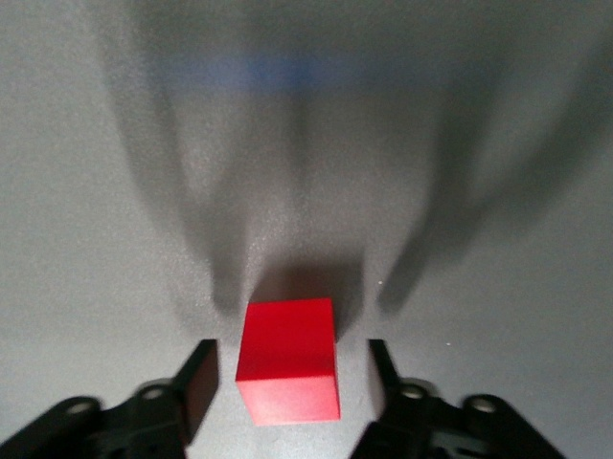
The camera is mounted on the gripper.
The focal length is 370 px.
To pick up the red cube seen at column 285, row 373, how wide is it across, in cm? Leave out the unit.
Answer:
3.4
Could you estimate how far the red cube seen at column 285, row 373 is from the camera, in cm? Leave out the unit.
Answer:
12.5
